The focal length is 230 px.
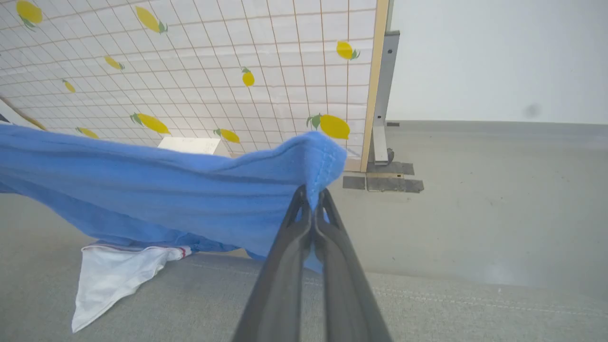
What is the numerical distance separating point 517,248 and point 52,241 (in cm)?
97.5

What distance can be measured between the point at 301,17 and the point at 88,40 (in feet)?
1.754

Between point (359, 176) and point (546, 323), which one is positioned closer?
point (546, 323)

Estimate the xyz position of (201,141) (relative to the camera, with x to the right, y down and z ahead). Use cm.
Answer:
(-34.3, -9.5, 77.2)

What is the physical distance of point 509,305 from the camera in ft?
0.843

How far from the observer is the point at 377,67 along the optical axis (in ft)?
1.633

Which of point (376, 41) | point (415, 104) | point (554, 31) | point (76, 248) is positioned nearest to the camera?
point (76, 248)

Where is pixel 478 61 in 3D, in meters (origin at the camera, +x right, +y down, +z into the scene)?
(0.462, -0.292, 0.615)

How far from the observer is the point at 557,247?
1.805 ft

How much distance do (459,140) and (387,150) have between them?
0.267 metres

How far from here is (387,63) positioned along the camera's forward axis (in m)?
0.636

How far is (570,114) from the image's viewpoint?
2.243ft

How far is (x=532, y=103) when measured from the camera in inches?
26.78

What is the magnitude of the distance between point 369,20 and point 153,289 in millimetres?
548

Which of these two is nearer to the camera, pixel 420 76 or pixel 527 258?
pixel 527 258

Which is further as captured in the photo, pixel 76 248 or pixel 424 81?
pixel 424 81

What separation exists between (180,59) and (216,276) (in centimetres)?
50.8

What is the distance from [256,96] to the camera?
1.994 feet

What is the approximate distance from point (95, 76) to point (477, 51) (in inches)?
40.82

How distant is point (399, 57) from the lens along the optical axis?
2.109ft

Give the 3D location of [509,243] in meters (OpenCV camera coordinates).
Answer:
(0.510, 0.183, 0.573)

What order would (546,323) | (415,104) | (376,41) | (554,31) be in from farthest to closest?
(415,104) → (554,31) → (376,41) → (546,323)

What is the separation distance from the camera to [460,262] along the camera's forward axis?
56.5 centimetres
